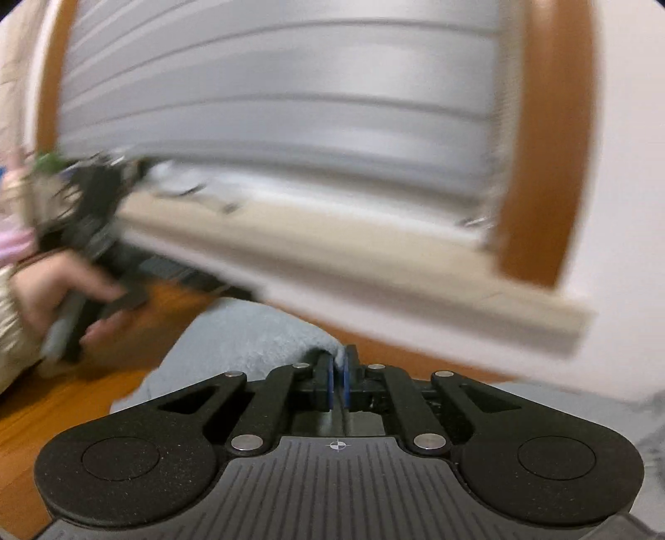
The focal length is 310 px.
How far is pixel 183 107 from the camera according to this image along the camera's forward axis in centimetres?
47.9

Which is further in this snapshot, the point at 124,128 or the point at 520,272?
the point at 124,128

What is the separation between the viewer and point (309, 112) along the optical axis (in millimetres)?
405

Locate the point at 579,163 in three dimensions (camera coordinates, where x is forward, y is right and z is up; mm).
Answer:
(218, 234, 116)

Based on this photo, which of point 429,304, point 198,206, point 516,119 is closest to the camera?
point 516,119

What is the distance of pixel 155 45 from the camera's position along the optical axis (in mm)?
439

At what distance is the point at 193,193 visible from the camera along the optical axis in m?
0.48

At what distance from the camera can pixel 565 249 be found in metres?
0.25

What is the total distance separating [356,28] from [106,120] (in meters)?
0.71

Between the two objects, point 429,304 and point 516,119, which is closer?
point 516,119

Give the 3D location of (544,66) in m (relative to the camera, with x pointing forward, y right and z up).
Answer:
(0.198, 0.202, 0.213)

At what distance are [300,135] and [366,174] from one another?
0.395 ft

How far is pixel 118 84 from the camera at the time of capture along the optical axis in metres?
0.52

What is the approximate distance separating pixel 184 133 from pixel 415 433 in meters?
0.63

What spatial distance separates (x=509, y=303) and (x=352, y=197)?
24.5cm

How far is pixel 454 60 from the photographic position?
303 mm

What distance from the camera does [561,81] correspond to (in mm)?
195

